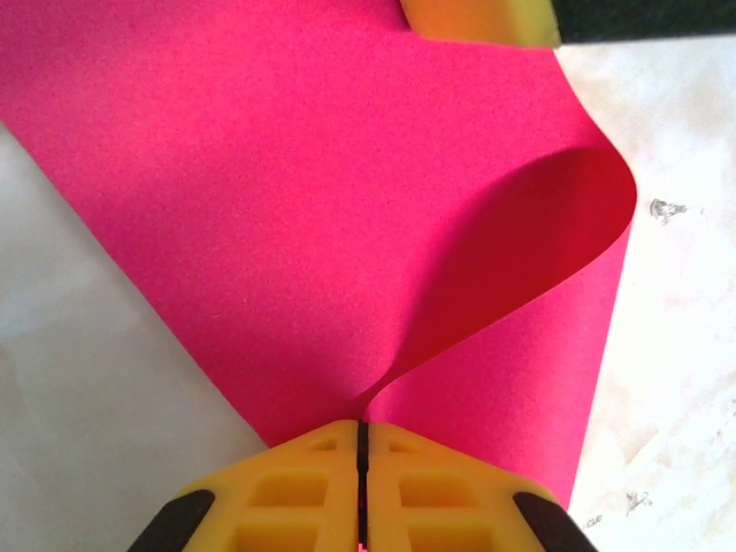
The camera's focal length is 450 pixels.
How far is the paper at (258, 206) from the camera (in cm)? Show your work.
Physical size ≈ 12.2 cm
Endpoints: (38, 162), (617, 280)
Apparent size = sqrt((617 - 38)^2 + (280 - 162)^2) = 591 px
Distance from the camera = focal length * physical size / apparent size = 450 * 12.2 / 591 = 9.3 cm
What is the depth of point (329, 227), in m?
0.086
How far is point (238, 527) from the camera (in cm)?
5.8
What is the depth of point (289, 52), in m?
0.078
